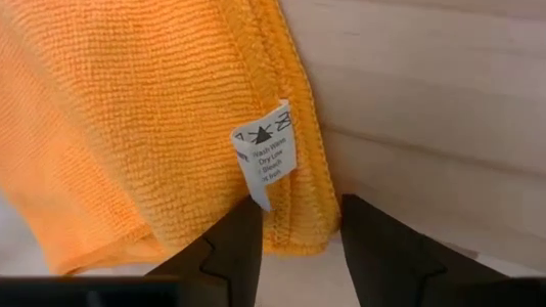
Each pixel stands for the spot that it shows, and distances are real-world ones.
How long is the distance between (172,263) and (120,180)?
0.07m

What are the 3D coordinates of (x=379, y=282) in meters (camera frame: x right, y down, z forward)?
(0.025, 0.030, 0.078)

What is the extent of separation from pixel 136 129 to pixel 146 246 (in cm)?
5.6

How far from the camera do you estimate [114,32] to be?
107 mm

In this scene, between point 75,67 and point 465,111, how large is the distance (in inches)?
4.73

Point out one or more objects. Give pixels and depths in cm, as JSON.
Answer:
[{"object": "orange towel", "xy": [135, 96], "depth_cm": 10.9}]

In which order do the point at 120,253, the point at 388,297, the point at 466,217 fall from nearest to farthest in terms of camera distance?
1. the point at 388,297
2. the point at 466,217
3. the point at 120,253

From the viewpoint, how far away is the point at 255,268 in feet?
0.29

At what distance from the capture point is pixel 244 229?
7.8cm

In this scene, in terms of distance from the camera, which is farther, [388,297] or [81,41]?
[81,41]

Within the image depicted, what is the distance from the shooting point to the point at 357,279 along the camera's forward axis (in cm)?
9.2

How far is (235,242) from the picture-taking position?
72 millimetres

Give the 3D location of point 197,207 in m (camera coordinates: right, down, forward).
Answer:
(-0.026, 0.018, 0.113)

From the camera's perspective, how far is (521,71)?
0.08 m

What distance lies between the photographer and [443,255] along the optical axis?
67 millimetres

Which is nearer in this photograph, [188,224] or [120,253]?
[188,224]

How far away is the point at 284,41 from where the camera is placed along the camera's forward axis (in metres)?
0.10

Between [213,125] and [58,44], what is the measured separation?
0.06 m
